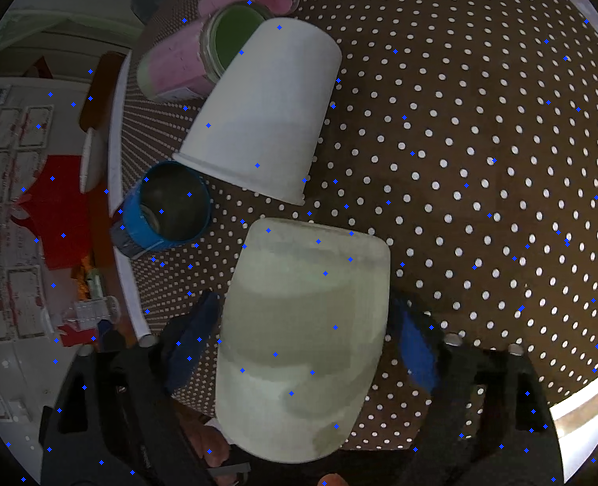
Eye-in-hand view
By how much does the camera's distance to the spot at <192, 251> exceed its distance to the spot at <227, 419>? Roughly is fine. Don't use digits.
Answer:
twelve centimetres
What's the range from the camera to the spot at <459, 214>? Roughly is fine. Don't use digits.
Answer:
ten centimetres
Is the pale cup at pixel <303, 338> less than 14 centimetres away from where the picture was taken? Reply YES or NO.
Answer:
YES
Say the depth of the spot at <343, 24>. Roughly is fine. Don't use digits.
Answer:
eleven centimetres
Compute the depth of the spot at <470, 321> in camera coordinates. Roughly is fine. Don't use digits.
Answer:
ten centimetres
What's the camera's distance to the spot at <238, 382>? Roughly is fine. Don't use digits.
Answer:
eight centimetres
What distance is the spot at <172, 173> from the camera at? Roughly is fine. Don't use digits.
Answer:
seventeen centimetres
